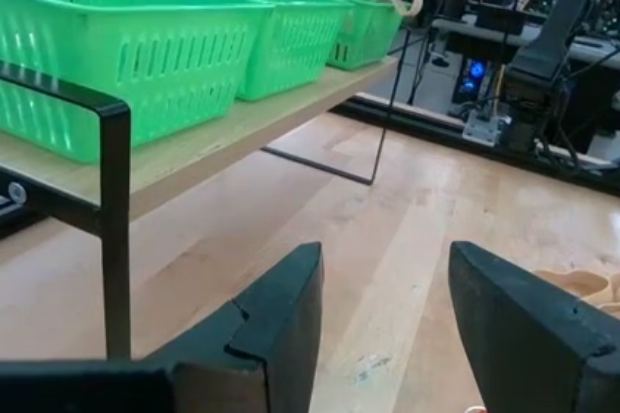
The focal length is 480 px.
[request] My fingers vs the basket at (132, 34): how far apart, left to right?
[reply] Left 79 mm
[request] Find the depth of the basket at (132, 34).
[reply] 152 mm
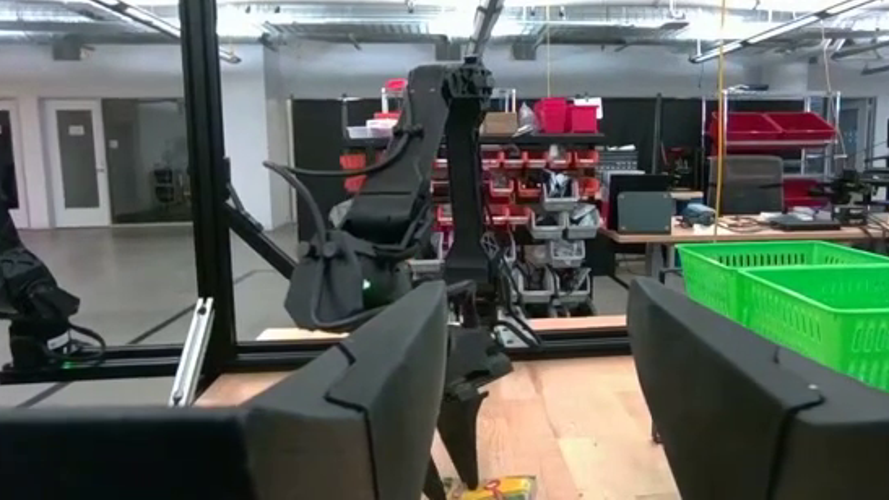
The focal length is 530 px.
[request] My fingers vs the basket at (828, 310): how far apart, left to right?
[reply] Right 190 mm
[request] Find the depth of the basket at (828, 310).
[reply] 307 mm
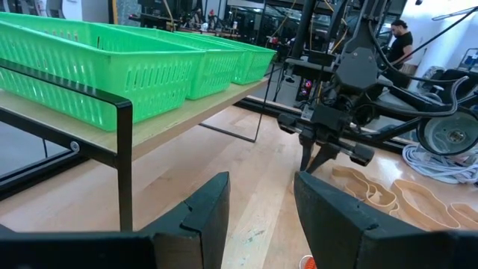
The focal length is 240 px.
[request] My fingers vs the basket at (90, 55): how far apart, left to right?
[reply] Left 97 mm
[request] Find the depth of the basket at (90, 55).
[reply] 137 mm
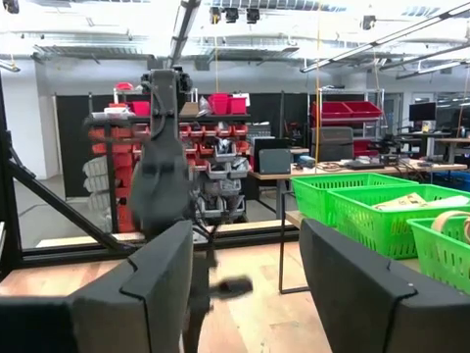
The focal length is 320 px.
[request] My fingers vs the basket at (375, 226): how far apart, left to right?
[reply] Right 154 mm
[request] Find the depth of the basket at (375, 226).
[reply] 325 mm
